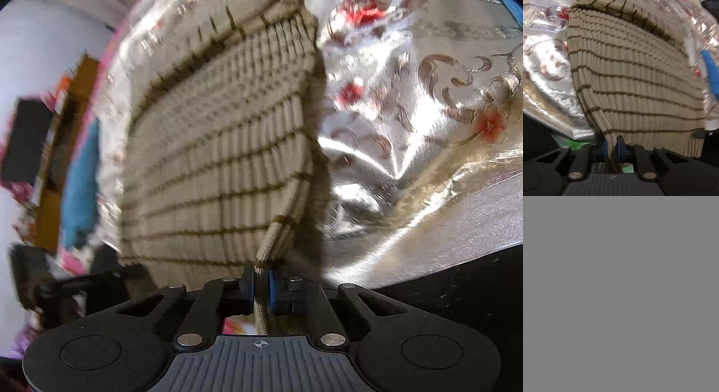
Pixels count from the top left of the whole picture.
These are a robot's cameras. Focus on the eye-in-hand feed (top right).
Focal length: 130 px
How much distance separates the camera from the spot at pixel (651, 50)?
about 0.248 meters
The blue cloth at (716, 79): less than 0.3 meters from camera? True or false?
false
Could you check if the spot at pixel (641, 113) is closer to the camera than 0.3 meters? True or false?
true
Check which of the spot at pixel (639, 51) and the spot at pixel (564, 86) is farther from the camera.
the spot at pixel (639, 51)
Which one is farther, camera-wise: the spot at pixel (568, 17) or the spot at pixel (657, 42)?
the spot at pixel (657, 42)
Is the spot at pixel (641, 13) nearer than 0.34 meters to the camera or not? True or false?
true
